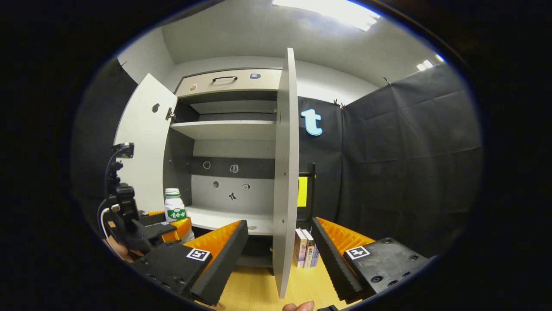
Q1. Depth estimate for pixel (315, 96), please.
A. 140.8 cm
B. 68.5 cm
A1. A

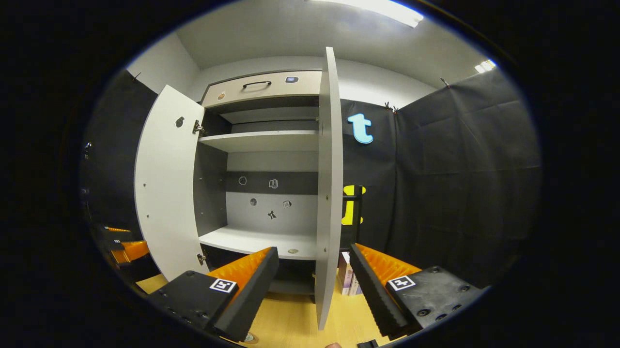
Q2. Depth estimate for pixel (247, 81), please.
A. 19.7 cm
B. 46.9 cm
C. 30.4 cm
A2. B

